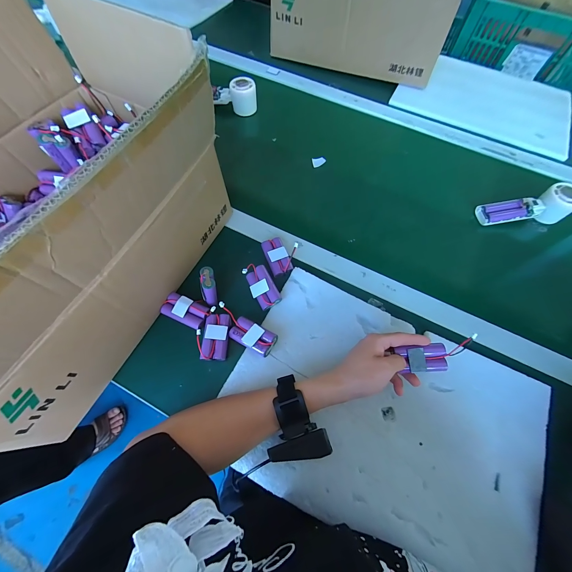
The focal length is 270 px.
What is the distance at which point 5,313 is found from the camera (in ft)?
0.618

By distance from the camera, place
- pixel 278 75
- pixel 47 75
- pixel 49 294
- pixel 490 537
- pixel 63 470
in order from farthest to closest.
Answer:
pixel 63 470
pixel 278 75
pixel 47 75
pixel 490 537
pixel 49 294

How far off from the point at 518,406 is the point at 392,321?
0.193 meters

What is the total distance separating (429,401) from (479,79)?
79.0 centimetres

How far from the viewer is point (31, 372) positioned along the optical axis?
0.243 metres

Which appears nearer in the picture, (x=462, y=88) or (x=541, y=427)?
(x=541, y=427)

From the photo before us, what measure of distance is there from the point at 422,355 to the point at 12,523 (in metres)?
1.383

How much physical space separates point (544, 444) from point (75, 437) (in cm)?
118.0

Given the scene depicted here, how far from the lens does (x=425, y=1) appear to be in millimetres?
532

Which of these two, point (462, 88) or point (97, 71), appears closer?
point (97, 71)

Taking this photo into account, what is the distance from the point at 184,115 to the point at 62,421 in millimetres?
369

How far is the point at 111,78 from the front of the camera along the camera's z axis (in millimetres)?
358

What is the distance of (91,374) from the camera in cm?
32.1

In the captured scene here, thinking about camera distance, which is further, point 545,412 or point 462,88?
point 462,88

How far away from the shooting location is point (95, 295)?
267 mm

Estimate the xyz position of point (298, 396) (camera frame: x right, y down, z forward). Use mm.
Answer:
(14, 126, 305)

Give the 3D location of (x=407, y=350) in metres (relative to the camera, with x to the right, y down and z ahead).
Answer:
(0.157, 0.084, 0.345)

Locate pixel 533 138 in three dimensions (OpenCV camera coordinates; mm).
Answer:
(565, -337, 609)

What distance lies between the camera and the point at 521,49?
2.760 ft

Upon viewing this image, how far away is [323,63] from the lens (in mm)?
674

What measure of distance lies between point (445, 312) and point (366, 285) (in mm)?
131

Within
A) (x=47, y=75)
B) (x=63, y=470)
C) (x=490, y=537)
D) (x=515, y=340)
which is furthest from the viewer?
(x=63, y=470)

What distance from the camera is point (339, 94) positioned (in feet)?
2.153
